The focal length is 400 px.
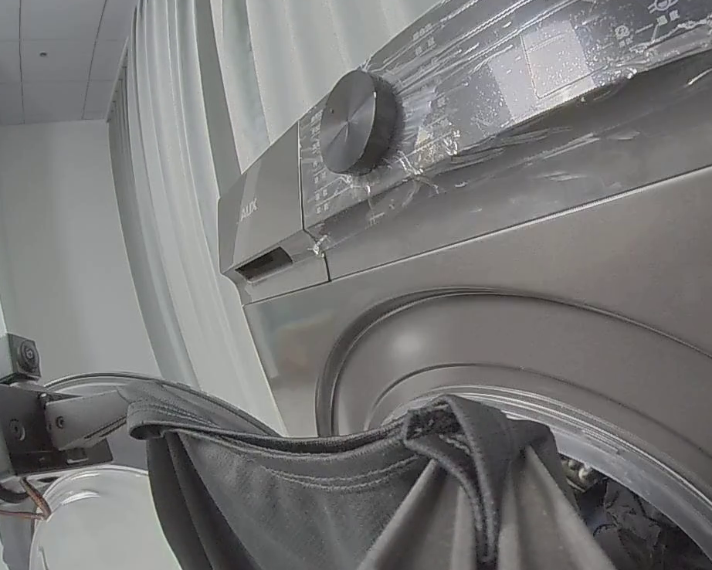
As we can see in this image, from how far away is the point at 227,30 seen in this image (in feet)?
4.17

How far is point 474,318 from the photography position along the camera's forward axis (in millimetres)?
212

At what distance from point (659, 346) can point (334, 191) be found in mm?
202

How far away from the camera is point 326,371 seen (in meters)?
0.35

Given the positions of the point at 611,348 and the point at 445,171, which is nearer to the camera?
the point at 611,348

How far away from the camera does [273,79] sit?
1204 mm

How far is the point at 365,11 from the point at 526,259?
39.38 inches

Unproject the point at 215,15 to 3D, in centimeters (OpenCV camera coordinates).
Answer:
(-58.6, -96.2, 131.1)

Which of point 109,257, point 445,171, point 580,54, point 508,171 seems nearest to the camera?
point 580,54

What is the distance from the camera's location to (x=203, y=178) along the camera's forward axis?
1450 millimetres

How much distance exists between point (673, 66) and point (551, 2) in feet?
0.19

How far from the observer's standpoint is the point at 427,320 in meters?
0.24

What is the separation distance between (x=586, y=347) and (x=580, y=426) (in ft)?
0.15

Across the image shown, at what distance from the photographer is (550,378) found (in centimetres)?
18.8

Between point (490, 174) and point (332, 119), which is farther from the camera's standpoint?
point (332, 119)

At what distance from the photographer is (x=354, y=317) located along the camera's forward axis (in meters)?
0.29

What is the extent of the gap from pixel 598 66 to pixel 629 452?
0.18 metres

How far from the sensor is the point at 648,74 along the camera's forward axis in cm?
9.8

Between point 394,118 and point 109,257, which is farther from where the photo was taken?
point 109,257

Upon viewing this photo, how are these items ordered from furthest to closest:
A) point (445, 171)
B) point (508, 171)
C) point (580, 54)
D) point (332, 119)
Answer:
point (332, 119)
point (445, 171)
point (508, 171)
point (580, 54)

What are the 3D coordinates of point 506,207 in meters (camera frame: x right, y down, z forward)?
(0.066, -0.034, 0.165)

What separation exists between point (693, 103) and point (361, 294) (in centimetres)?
22.0

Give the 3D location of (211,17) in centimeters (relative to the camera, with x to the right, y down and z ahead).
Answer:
(-62.1, -99.1, 136.5)
